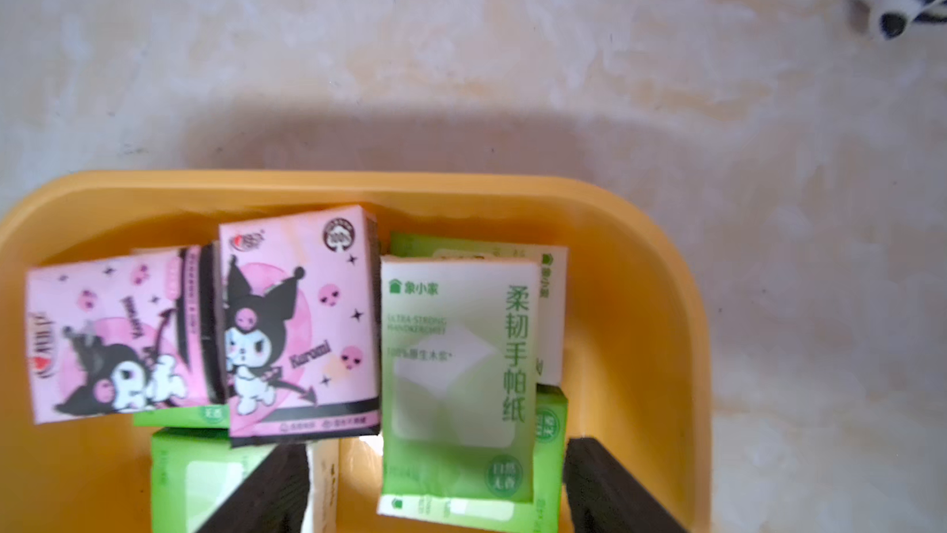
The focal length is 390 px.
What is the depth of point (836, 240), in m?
0.177
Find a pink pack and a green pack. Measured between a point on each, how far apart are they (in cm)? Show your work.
Pink pack: pixel (299, 265), depth ≈ 13.1 cm
Green pack: pixel (460, 320), depth ≈ 12.3 cm
Difference across the image ≈ 5.6 cm
Depth difference = 13.1 − 12.3 = 0.8 cm
Distance = √(difference across the image² + depth difference²) = √(5.6² + 0.8²) = 5.7 cm
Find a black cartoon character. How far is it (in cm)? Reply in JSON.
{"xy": [130, 383], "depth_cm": 13.3}
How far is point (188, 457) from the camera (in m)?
0.159
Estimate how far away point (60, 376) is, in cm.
13.5
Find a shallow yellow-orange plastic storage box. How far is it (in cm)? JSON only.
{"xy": [50, 532], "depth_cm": 14.9}
